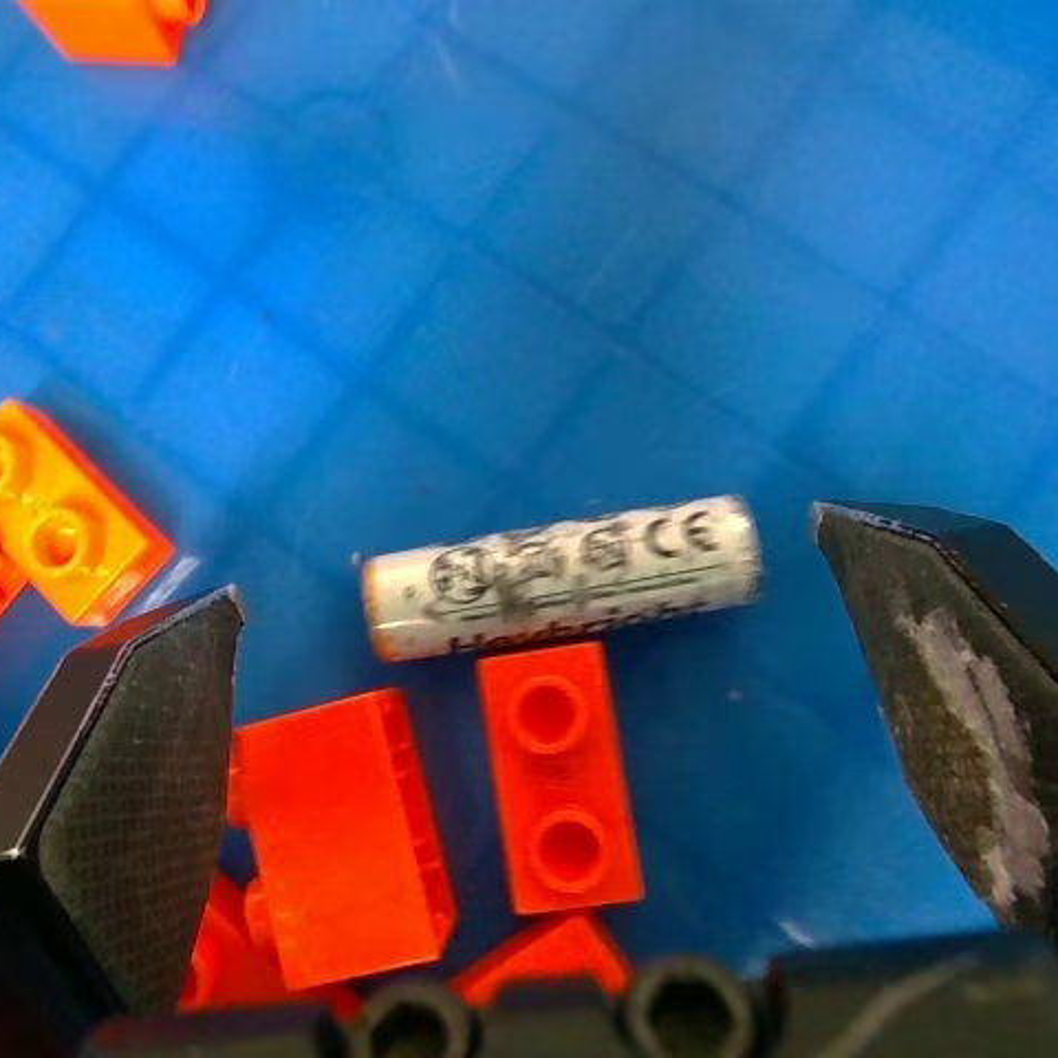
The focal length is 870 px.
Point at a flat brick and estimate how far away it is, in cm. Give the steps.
Pixel: (558, 774)
Edges: (537, 648), (580, 909)
Span in pixels = sqrt((580 - 537)^2 + (909 - 648)^2) = 265 px
True span: about 3.3 cm
Distance from the camera = focal length * true span / span in pixels = 870 * 3.3 / 265 = 10.8 cm
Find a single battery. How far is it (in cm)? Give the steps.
Pixel: (563, 576)
Edges: (367, 612), (758, 547)
Span in pixels = sqrt((758 - 367)^2 + (612 - 547)^2) = 396 px
True span: about 5.1 cm
Distance from the camera = focal length * true span / span in pixels = 870 * 5.1 / 396 = 11.2 cm
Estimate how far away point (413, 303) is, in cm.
13.5
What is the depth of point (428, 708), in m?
0.12
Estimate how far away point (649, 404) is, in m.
0.13
